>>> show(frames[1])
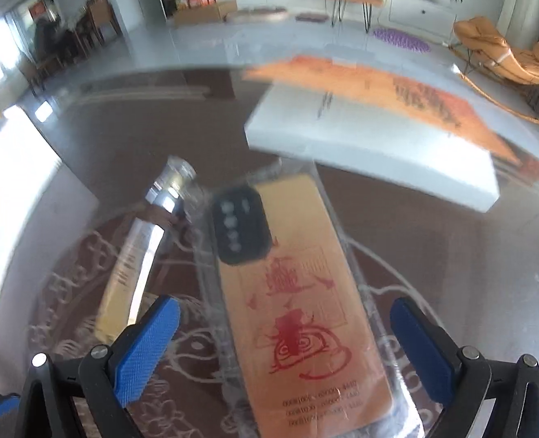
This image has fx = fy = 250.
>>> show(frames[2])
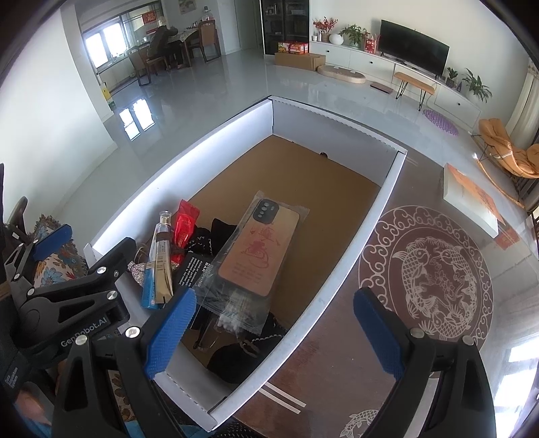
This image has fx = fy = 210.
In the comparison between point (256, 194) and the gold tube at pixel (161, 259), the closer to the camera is the gold tube at pixel (161, 259).
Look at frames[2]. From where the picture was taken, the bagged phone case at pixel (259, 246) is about thirty centimetres away.
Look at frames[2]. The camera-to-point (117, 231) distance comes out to twenty-eight centimetres.
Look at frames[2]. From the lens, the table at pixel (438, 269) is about thirty centimetres away.
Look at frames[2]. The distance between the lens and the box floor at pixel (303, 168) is forty-three centimetres.
